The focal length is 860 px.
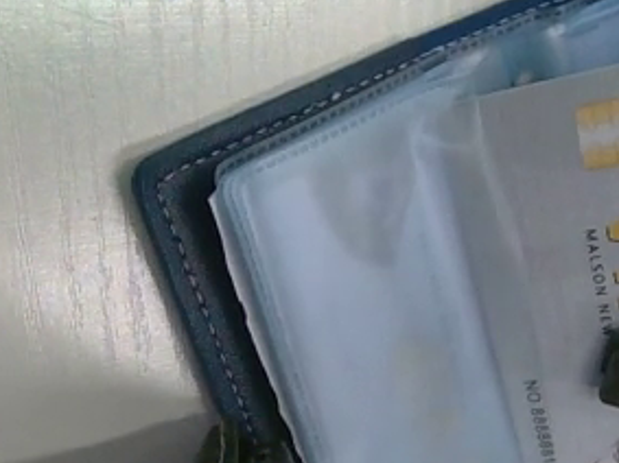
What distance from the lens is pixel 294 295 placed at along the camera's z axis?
0.138 m

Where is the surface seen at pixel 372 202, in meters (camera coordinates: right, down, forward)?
(0.011, -0.005, 0.146)

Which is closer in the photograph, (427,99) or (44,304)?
(44,304)

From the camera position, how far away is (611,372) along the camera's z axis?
0.514 ft

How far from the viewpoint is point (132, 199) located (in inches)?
5.21

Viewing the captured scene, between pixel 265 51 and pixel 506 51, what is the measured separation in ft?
0.149

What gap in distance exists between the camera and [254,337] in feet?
0.453

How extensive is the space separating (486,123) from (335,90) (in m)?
0.028

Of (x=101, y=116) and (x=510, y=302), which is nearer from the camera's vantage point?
(x=101, y=116)

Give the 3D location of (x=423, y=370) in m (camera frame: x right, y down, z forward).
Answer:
(0.021, 0.026, 0.156)

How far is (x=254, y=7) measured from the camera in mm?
139

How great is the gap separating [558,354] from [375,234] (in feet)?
0.154

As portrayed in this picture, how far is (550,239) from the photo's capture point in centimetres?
15.7

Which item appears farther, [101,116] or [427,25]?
[427,25]

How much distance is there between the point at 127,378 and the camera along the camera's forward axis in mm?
135

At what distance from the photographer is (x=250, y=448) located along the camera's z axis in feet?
0.446

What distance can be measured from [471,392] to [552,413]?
19 millimetres

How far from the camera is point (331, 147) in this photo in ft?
0.459

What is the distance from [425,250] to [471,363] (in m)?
0.026

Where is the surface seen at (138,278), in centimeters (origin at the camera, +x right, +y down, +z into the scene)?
(-2.7, 0.7, 13.4)

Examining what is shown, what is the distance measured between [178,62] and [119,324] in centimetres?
4.1
